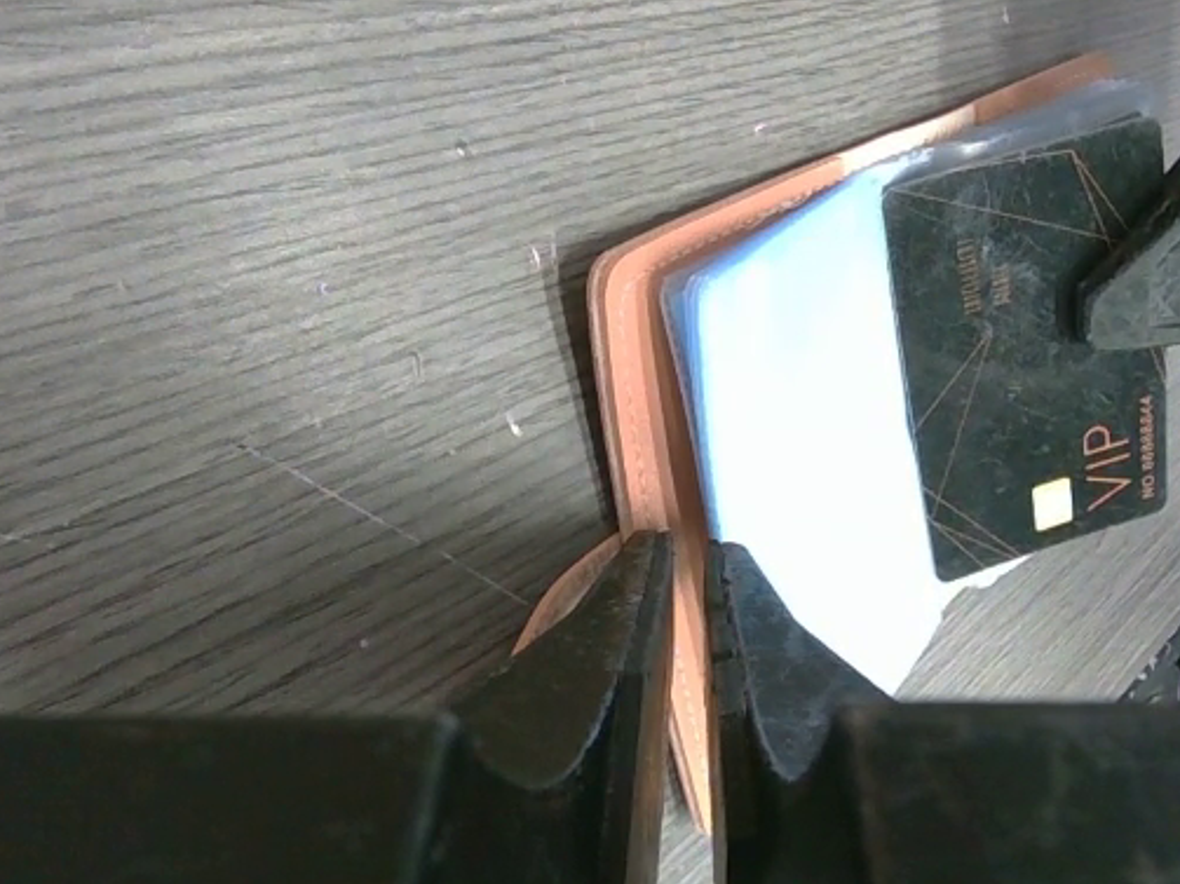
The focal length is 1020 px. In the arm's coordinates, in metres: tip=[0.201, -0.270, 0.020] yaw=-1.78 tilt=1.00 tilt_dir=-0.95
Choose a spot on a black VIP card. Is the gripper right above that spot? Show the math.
Black VIP card: at (1033, 411)
Spot straight below the gripper: (640, 543)
Offset right in the image ≈ 0.084 m
Offset up in the image ≈ 0.013 m
Image right, in the arm's axes = (cos(yaw), sin(yaw)) = (cos(-1.78), sin(-1.78)) = (-0.208, -0.978)
Image up, in the arm's axes = (-sin(yaw), cos(yaw)) = (0.978, -0.208)
Move = offset right × image right + offset up × image up = 0.084 × (-0.208, -0.978) + 0.013 × (0.978, -0.208) = (-0.005, -0.085) m
Target = tip + move = (0.201, -0.270) + (-0.005, -0.085) = (0.196, -0.355) m
Length of the move = √((-0.005)² + (-0.085)²) = 0.085 m
Lined up (within 0.02 m)? 0.085 ≥ 0.02, so no
